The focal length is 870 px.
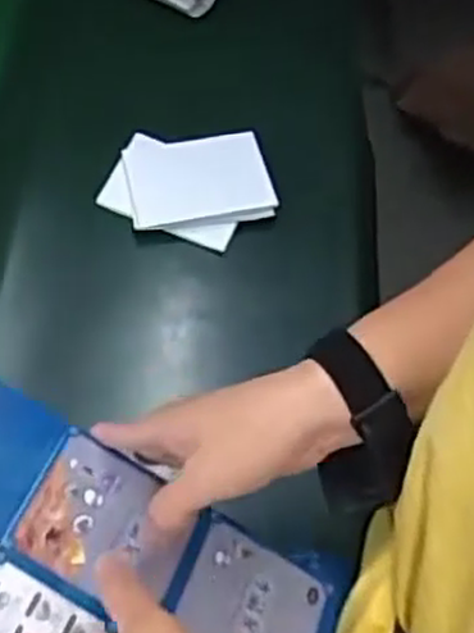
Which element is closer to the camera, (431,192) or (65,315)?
(65,315)

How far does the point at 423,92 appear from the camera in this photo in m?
1.391

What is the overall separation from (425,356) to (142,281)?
26.7 centimetres

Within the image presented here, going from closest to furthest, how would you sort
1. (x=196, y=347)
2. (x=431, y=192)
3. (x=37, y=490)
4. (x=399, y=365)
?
(x=399, y=365)
(x=37, y=490)
(x=196, y=347)
(x=431, y=192)

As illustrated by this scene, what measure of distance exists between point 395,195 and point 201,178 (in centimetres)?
114.4

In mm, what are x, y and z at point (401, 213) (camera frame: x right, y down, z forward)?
(316, -204, 1737)

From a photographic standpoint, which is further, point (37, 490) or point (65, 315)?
point (65, 315)

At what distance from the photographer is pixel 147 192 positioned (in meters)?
0.646

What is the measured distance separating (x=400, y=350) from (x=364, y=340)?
0.017 metres

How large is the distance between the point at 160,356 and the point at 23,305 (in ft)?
0.367

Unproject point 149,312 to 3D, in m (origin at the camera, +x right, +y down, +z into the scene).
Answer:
(-0.064, -0.004, 0.633)

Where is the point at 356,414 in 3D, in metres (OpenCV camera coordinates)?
(0.053, 0.043, 0.423)

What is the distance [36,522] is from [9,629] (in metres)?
0.053

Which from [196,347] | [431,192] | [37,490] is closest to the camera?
[37,490]

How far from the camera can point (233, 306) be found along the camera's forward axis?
0.640 meters

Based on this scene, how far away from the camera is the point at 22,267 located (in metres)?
0.650

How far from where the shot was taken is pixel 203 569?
1.618ft

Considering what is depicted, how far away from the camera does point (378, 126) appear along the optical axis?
1.765 m

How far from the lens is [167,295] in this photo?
0.636m

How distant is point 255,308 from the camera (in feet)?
2.110

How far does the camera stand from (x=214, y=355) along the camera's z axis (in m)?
0.619

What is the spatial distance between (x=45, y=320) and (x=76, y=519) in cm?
19.3
